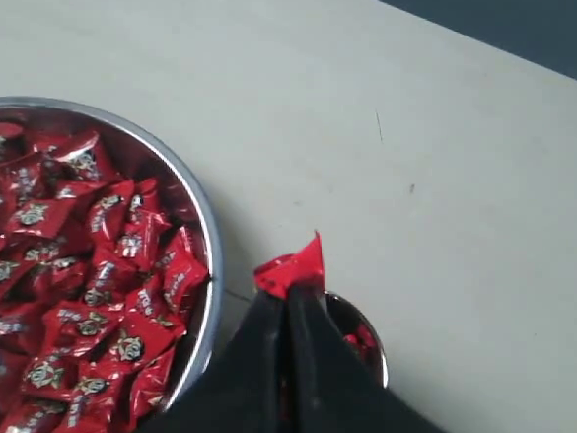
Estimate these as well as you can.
Which is nearer to the camera, would you say: the surface at (172, 274) or the cup at (369, 339)?
cup at (369, 339)
Which one is deeper in the image, the surface at (377, 22) or the surface at (396, 427)?
surface at (377, 22)
The surface at (36, 162) or the surface at (440, 247), which one's closer?
surface at (36, 162)
Please report the distance between the lens and the surface at (70, 333). Measure in inches. Leave out the unit.
9.7
